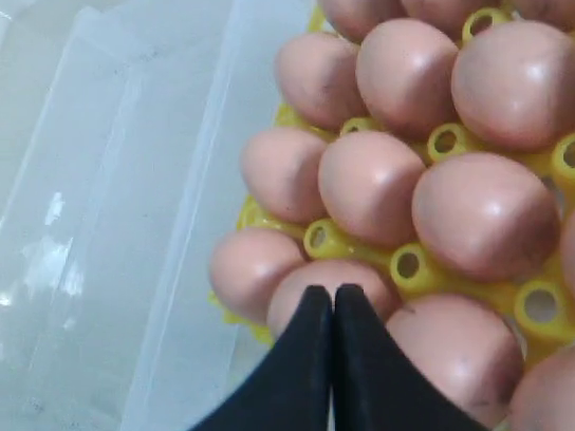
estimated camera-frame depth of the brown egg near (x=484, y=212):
15.9 centimeters
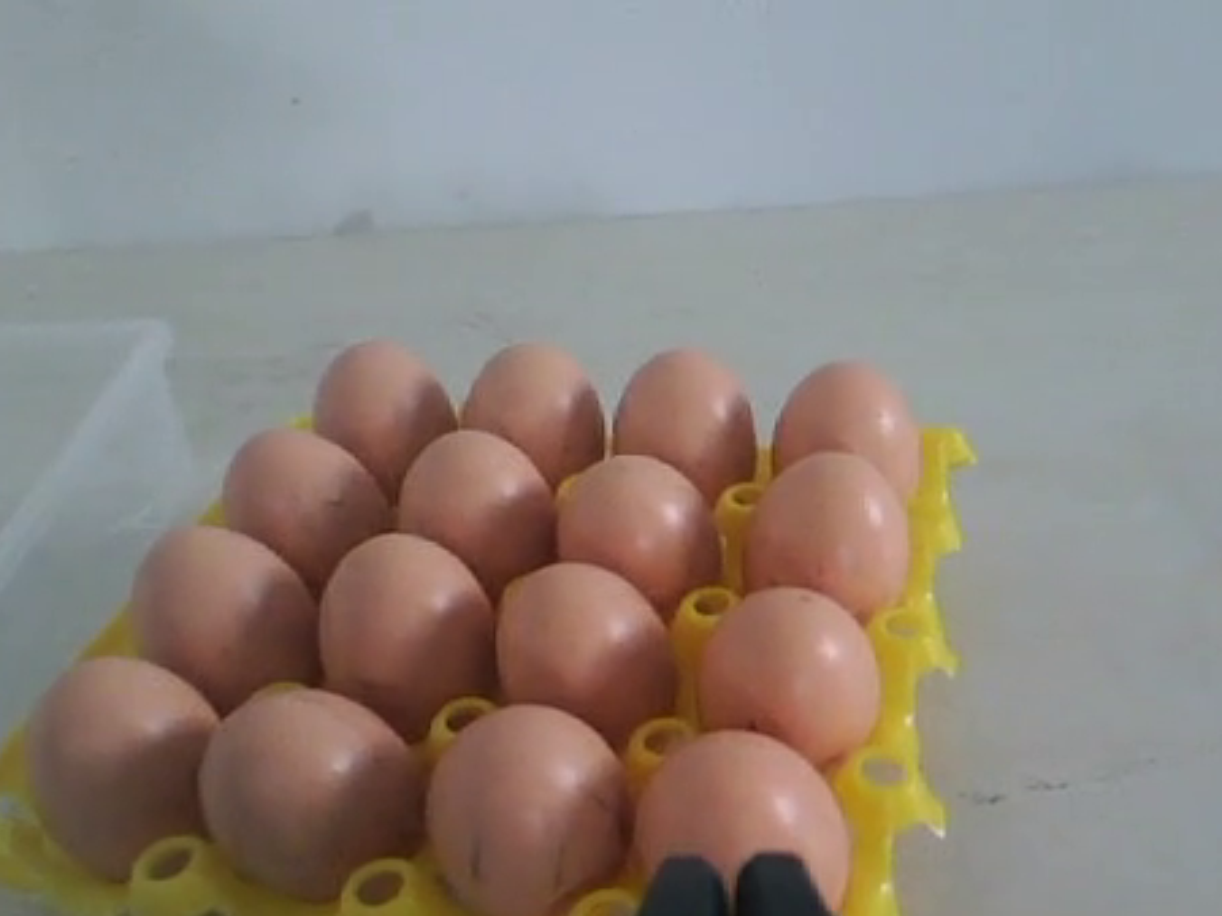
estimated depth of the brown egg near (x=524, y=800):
27.0 centimeters
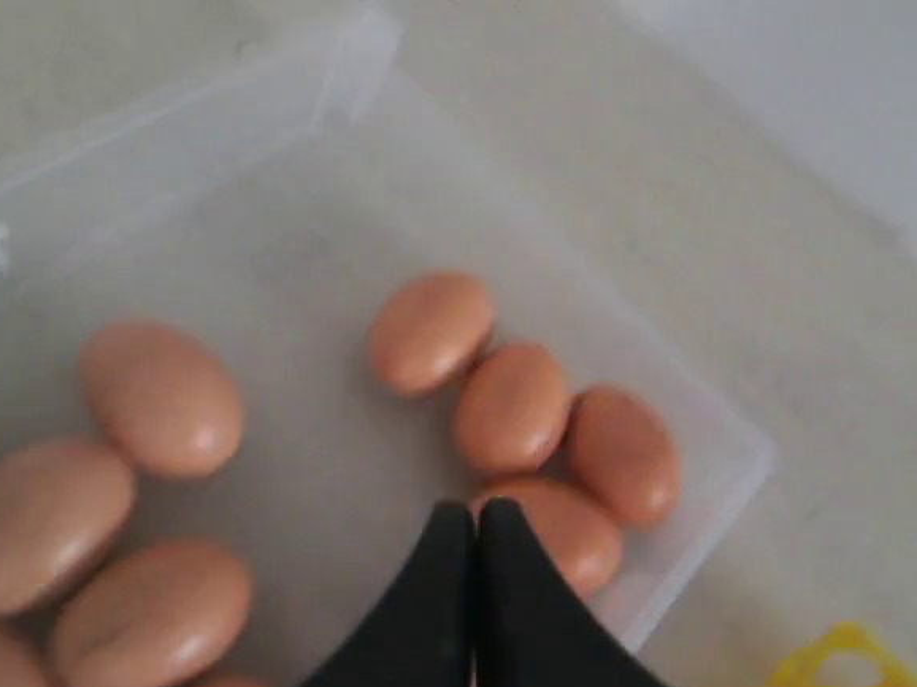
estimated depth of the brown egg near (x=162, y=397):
23.9 centimeters
